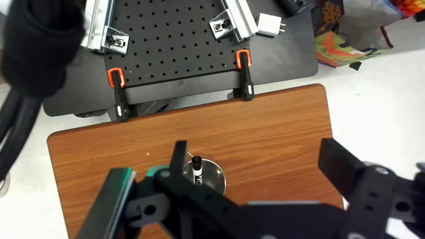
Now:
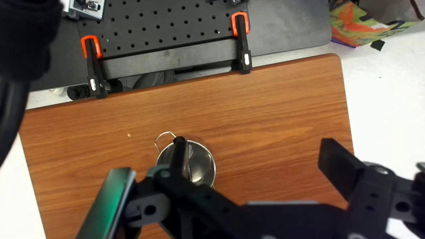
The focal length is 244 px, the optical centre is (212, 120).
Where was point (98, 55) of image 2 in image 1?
[122, 85]
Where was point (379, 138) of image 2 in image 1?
[358, 149]
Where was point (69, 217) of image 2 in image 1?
hidden
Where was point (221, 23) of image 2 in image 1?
[227, 58]
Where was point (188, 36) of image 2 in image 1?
[200, 68]
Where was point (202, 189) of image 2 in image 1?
on the gripper
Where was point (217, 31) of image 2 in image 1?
[224, 64]
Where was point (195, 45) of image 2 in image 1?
[205, 76]
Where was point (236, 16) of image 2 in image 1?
[240, 53]
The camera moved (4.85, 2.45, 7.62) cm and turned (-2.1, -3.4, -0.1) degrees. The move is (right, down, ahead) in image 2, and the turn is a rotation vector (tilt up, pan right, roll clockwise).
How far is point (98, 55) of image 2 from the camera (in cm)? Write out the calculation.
In image 1: (122, 85)
Lens distortion: small
Corrected for the turn = (122, 85) rotated by (2.1, 3.4, 0.1) degrees = (138, 76)
Shift in x = 138 - 98 = 40 px
Pixels from centre = 138 - 212 = -74 px
Depth = (focal length · move right - pixels from centre · move ahead) / shift = (244 · 4.85 - (-74) · 7.62) / 40 = (1183.4 - (-563.88)) / 40 = 1747.28 / 40 = 43.7 cm
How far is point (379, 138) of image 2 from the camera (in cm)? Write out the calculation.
In image 1: (358, 149)
Lens distortion: small
Corrected for the turn = (358, 149) rotated by (2.1, 3.4, 0.1) degrees = (378, 141)
Shift in y = 141 - 138 = 3 px, too small to triangulate
Depth by eye ≈ 127.9 cm
